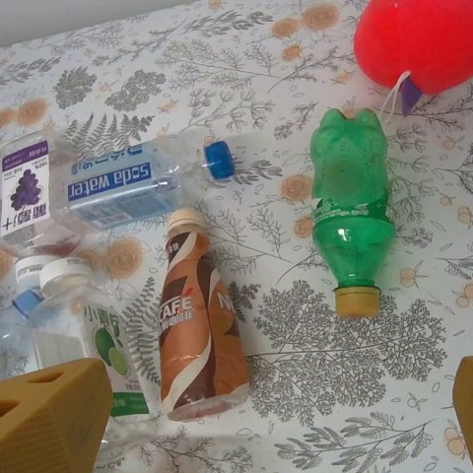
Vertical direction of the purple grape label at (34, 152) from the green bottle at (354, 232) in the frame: up
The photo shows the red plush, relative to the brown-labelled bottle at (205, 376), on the right.
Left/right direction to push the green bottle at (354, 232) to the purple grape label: left.
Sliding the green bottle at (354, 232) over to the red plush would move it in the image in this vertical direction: up.
